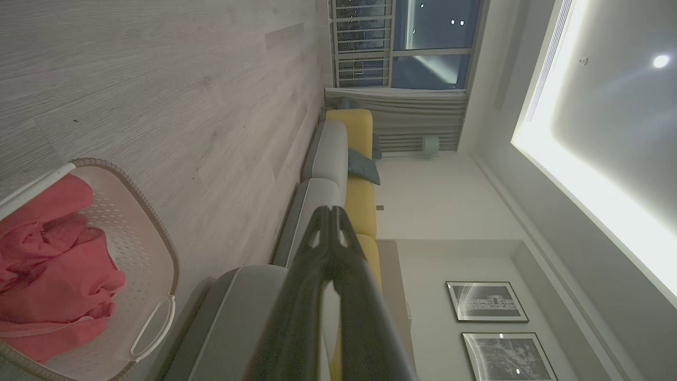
Could you estimate how far the basket @ (153,233) is from the camera? (in metres) A rough figure will do. Answer: 0.5
Could you estimate how far pixel (401,190) is from the camera? (in metres) A rough figure will do. Answer: 3.6
Could you estimate how far pixel (369,172) is from the camera? (in metres) A rough figure will do. Answer: 3.2
Could you estimate how far pixel (244,109) is from the camera? (in metres) A rough figure will do. Answer: 1.2
Could you estimate how far pixel (469,159) is from the camera? (in metres) A rough figure will do. Answer: 4.3
Could you estimate how far pixel (252,259) is from the camera? (in metres) A rough figure will do. Answer: 1.2
